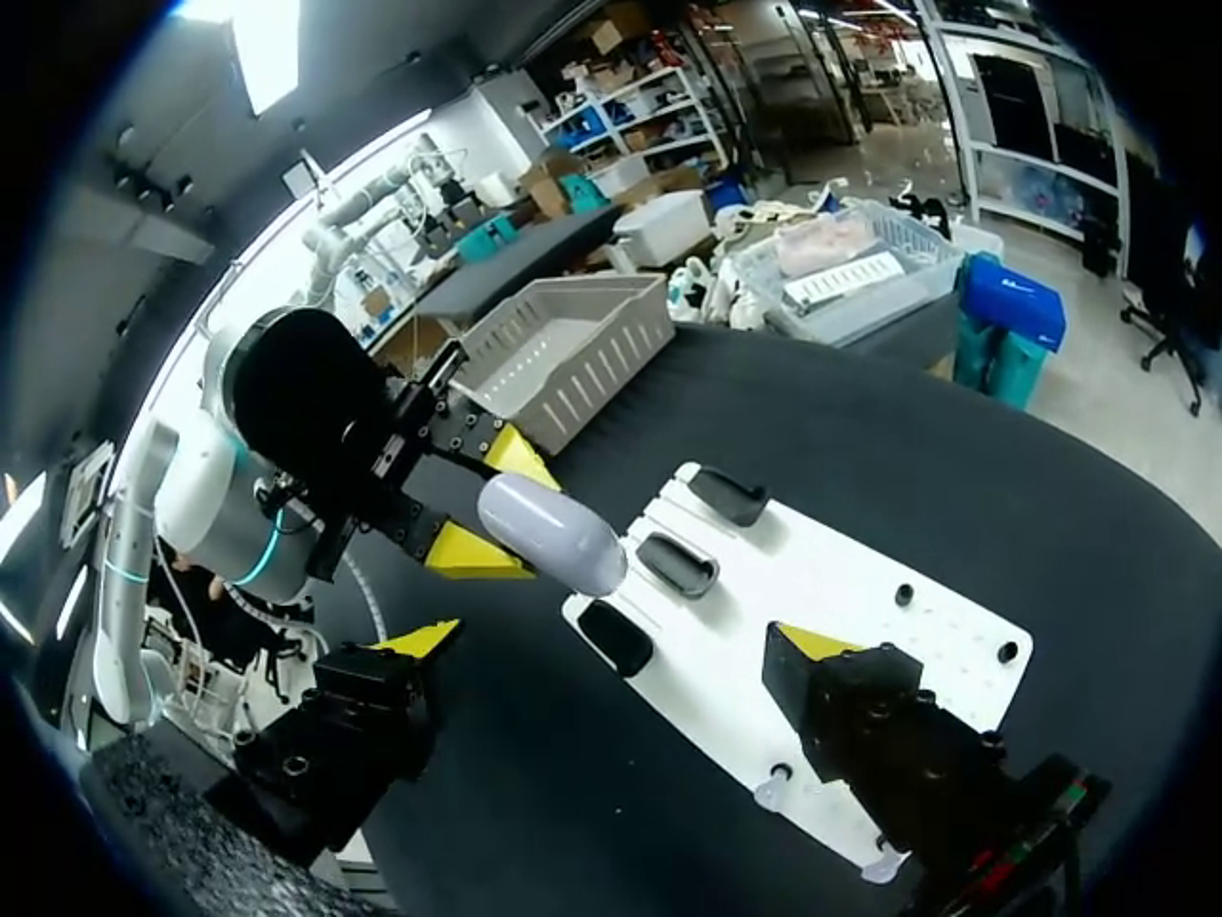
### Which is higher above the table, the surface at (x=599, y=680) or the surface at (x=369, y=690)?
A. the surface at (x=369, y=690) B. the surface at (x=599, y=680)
A

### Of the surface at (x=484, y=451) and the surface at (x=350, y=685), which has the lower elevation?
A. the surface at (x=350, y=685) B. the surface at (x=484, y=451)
B

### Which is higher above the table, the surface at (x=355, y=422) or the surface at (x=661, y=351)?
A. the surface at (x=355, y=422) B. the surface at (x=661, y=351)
A

